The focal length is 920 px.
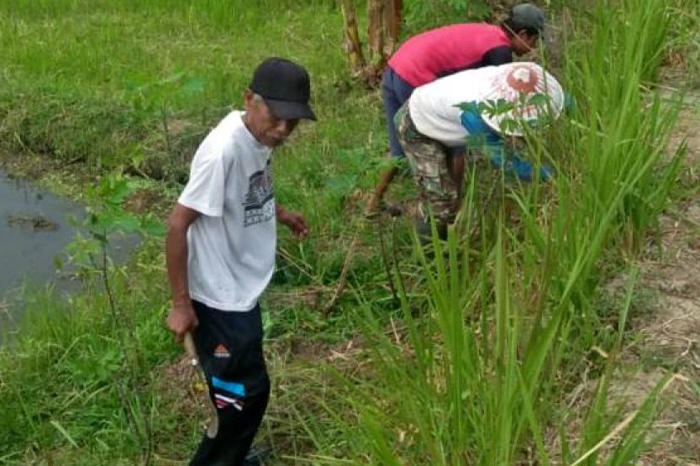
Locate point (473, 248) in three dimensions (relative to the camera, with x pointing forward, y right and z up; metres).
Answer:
(3.18, 0.43, -0.05)

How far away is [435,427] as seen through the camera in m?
2.02

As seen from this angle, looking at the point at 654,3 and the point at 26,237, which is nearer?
the point at 654,3

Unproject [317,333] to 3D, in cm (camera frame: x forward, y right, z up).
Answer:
(352, -12, -38)

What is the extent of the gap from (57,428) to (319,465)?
1355 mm

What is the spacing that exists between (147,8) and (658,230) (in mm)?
6099

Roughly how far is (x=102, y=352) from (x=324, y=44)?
4002 mm

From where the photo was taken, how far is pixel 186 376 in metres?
3.41

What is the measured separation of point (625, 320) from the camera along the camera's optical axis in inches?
95.0

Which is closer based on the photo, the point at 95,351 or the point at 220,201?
the point at 220,201

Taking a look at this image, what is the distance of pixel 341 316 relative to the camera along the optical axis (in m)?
3.59

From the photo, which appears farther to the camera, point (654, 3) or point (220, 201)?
point (654, 3)

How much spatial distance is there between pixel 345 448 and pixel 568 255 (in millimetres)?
840

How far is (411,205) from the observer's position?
443 centimetres

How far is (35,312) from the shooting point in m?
4.12

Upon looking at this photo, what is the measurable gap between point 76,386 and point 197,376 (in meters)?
0.56

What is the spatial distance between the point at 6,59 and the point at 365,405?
5774mm

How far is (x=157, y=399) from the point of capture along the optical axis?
3.32 metres

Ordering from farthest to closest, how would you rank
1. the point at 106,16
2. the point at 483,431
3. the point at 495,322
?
the point at 106,16, the point at 495,322, the point at 483,431

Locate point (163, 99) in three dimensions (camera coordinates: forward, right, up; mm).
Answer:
(2960, -582, 417)

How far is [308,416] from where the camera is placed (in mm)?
3026

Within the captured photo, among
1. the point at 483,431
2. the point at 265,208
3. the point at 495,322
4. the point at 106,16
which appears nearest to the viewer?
the point at 483,431

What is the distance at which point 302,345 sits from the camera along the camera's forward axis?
11.4 feet
